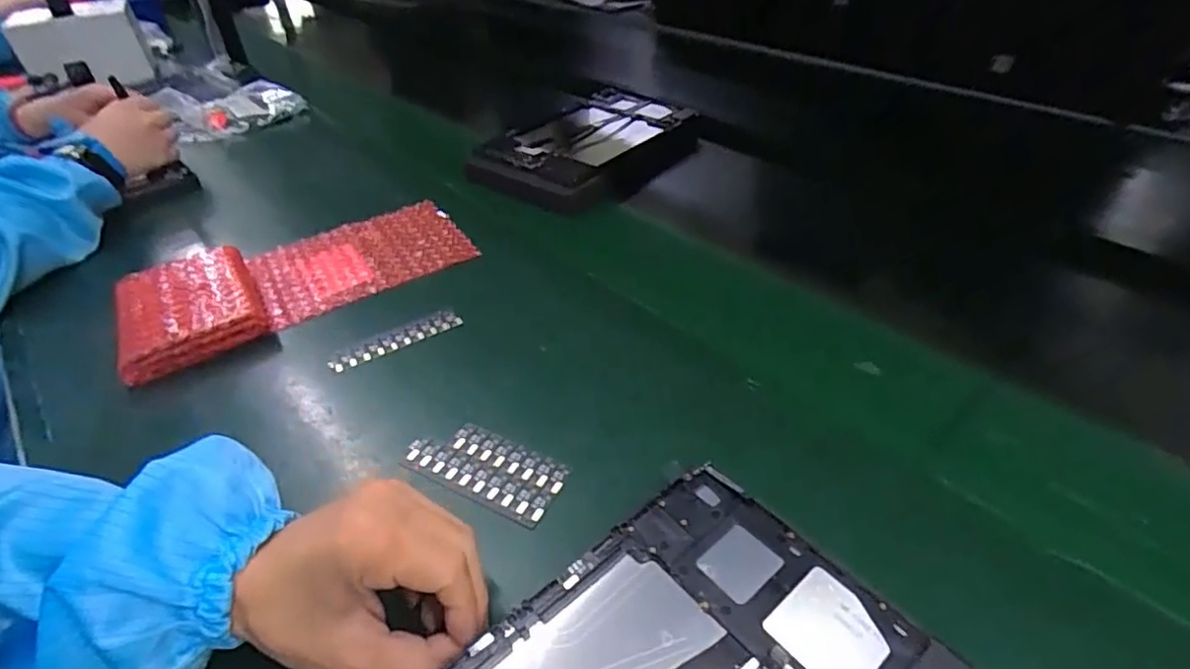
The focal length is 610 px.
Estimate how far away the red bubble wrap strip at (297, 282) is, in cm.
51.7
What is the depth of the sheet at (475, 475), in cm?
35.8
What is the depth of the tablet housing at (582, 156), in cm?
73.1
